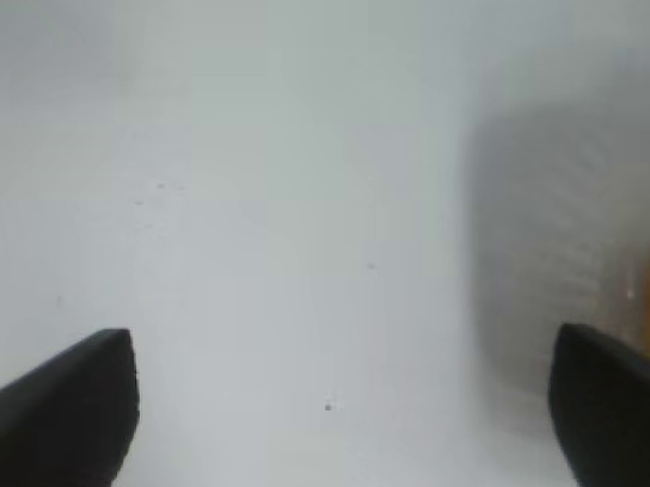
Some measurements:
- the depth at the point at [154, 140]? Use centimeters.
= 29.7
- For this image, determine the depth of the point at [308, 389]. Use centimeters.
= 31.6
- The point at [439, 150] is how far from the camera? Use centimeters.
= 29.5
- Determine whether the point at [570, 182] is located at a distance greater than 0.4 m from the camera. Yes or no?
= No
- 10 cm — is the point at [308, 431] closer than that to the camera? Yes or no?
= No
